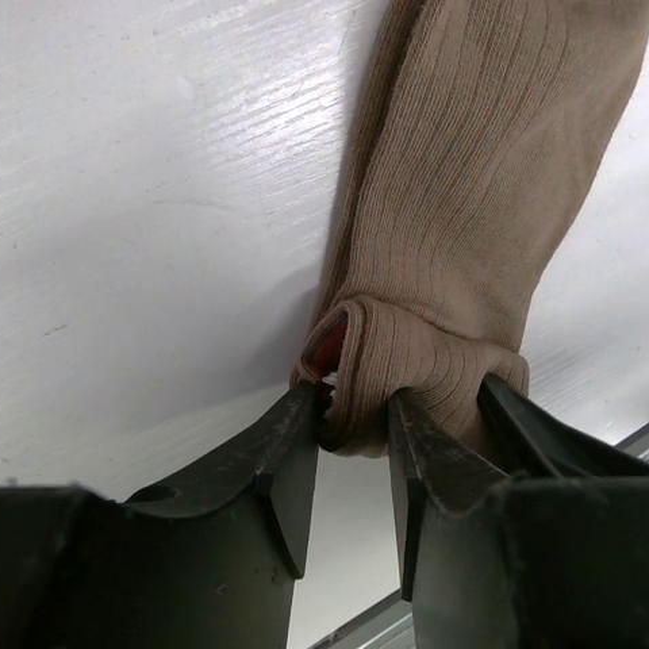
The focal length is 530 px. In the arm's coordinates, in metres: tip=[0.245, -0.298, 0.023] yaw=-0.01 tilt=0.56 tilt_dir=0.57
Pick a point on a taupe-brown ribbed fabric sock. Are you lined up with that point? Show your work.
Taupe-brown ribbed fabric sock: pixel (496, 98)
Where the gripper would land: (352, 389)
Offset right in the image ≈ 0.045 m
Offset up in the image ≈ 0.071 m
Image right, in the arm's axes = (cos(yaw), sin(yaw)) = (cos(-0.01), sin(-0.01)) = (1.000, -0.010)
Image up, in the arm's axes = (-sin(yaw), cos(yaw)) = (0.010, 1.000)
Move = offset right × image right + offset up × image up = 0.045 × (1.000, -0.010) + 0.071 × (0.010, 1.000) = (0.046, 0.071) m
Goal = tip + move = (0.245, -0.298) + (0.046, 0.071) = (0.291, -0.227) m
Length of the move = √(0.046² + 0.071²) = 0.085 m
Lined up (within 0.02 m)? 0.085 ≥ 0.02, so no
